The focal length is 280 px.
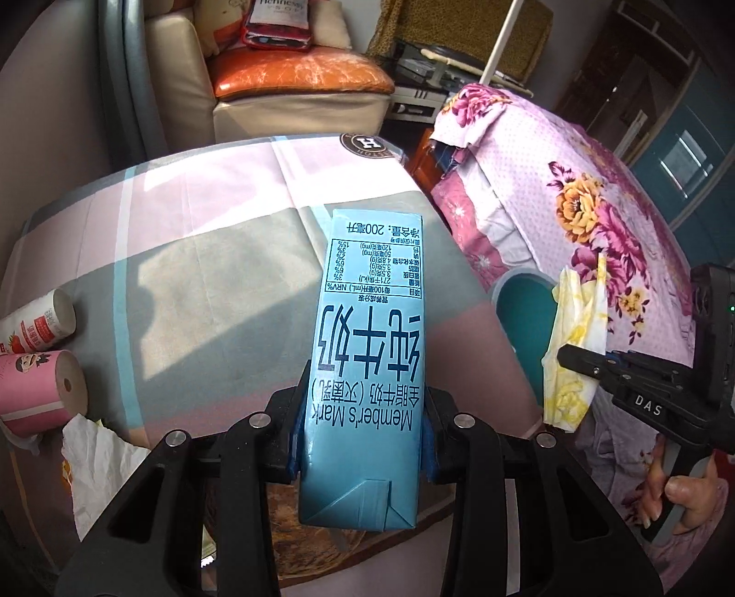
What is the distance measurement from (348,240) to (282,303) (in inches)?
4.82

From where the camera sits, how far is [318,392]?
89mm

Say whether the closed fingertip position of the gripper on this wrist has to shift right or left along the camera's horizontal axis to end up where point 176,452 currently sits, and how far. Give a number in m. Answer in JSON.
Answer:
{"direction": "left", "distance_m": 0.051}

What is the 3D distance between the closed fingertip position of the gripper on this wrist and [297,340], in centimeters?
8.9

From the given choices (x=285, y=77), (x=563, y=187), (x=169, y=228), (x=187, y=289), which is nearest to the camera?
(x=187, y=289)

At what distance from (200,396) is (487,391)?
0.755ft

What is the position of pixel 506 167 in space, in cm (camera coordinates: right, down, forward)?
(31.4, -28.1, 49.8)

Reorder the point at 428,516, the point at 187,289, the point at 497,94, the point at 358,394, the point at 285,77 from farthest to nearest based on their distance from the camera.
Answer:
the point at 285,77 → the point at 497,94 → the point at 187,289 → the point at 428,516 → the point at 358,394

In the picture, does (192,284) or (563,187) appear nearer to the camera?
(192,284)

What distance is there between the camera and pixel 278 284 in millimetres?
225

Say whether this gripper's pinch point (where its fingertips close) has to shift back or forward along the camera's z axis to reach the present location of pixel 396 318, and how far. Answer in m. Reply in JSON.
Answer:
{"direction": "back", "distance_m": 0.030}

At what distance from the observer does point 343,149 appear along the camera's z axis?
1.098 feet

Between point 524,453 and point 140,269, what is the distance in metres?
0.292

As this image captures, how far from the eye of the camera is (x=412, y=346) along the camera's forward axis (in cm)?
9.7

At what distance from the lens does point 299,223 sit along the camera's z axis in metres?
0.259

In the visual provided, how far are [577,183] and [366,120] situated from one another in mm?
806

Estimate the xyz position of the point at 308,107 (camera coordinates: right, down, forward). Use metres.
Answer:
(-0.172, -0.637, 0.775)

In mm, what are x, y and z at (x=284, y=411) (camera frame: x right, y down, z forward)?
(-25, 37, 85)

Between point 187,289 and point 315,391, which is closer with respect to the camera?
point 315,391

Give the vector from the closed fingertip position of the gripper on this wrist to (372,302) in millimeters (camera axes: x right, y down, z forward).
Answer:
(5, -34, -28)

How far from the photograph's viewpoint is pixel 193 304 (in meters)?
0.199

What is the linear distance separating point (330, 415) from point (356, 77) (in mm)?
1036

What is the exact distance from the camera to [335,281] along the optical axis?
10.5cm

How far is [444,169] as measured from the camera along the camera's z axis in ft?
2.272

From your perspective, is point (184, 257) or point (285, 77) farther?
point (285, 77)

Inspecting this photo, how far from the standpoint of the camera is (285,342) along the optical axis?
8.02 inches

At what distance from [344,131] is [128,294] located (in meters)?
0.991
